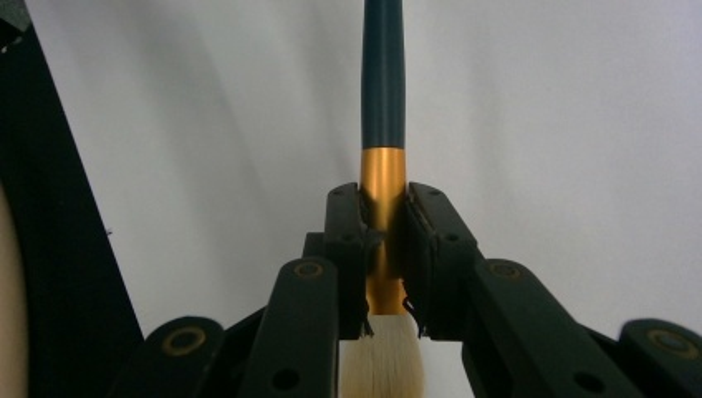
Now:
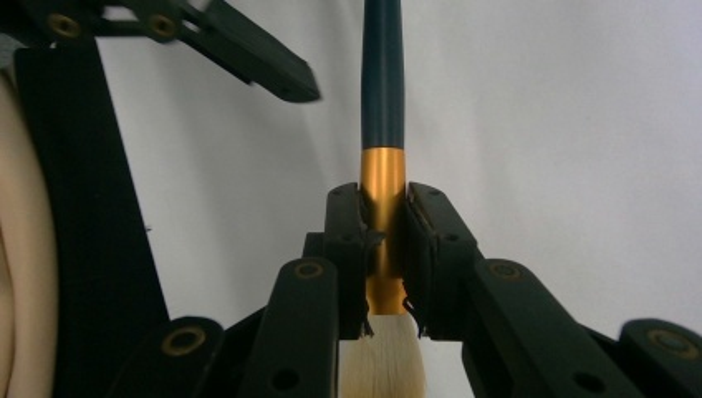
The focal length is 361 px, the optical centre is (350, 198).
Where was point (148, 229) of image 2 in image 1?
[109, 233]
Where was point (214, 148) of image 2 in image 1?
[172, 145]
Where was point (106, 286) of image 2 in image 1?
[71, 295]
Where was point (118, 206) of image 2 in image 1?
[77, 212]
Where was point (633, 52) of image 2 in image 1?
[594, 18]
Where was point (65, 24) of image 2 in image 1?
moved
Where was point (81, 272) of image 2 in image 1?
[44, 284]
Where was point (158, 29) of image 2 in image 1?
moved
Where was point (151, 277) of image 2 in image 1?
[117, 283]
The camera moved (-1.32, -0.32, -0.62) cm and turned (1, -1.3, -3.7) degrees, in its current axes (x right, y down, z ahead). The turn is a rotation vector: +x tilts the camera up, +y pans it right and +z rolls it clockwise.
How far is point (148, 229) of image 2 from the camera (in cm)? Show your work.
In image 1: (109, 233)
Lens distortion: small
Without the rotation = (109, 233) rotated by (-1, 1.3, 3.7) degrees = (118, 224)
Shift in x = 118 − 148 = -30 px
Pixels from centre = 118 − 350 = -232 px
Depth = (focal length × move right − pixels from centre × move ahead) ÷ shift = (361 × (-1.32) − (-232) × (-0.62)) ÷ (-30) = (-476.52 − 143.84) ÷ (-30) = -620.36 ÷ (-30) = 20.7 cm
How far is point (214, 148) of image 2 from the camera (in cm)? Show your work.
In image 1: (172, 145)
Lens distortion: small
Without the rotation = (172, 145) rotated by (-1, 1.3, 3.7) degrees = (186, 141)
Shift in x = 186 − 214 = -28 px
Pixels from centre = 186 − 350 = -164 px
Depth = (focal length × move right − pixels from centre × move ahead) ÷ shift = (361 × (-1.32) − (-164) × (-0.62)) ÷ (-28) = (-476.52 − 101.68) ÷ (-28) = -578.2 ÷ (-28) = 20.7 cm
